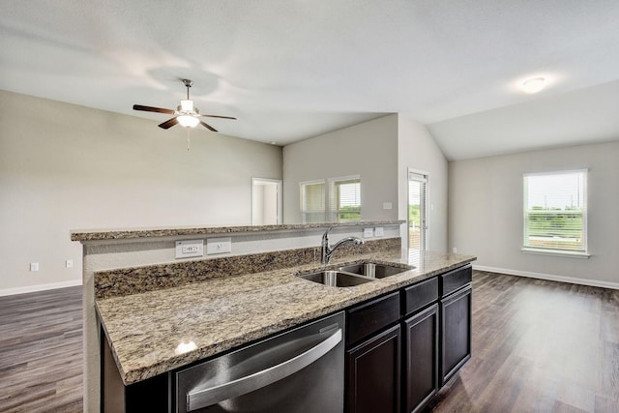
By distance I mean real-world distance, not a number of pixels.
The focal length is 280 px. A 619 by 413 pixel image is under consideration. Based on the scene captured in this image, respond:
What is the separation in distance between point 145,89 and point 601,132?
664 centimetres

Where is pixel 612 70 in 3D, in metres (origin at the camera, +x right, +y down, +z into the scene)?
(3.35, -1.51, 3.13)

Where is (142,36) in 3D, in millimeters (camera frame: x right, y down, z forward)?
(-1512, -1543, 2572)

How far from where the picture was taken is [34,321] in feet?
10.2

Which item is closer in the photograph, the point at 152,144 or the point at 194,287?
the point at 194,287

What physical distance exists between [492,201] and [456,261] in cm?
444

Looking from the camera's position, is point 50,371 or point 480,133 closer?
point 50,371

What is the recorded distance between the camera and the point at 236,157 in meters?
6.21

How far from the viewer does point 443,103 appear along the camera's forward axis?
4.23 metres

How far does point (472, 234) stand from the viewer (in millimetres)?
5863

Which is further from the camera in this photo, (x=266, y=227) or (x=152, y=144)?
(x=152, y=144)

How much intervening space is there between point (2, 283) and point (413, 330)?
5.47 meters

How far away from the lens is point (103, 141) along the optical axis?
4.65m

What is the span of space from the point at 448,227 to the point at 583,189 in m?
2.23

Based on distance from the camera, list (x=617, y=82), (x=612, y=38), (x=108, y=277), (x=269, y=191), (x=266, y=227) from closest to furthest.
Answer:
(x=108, y=277)
(x=266, y=227)
(x=612, y=38)
(x=617, y=82)
(x=269, y=191)

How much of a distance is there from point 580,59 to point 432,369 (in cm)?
344

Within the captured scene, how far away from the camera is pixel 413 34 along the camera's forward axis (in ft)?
8.28

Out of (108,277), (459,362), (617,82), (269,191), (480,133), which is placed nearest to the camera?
(108,277)

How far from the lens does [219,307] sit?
110 cm

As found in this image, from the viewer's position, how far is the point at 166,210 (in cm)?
526

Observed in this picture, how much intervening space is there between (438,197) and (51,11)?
5985mm

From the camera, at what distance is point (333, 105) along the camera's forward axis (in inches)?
170

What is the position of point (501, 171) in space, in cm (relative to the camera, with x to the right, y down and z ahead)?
(373, -68, 552)
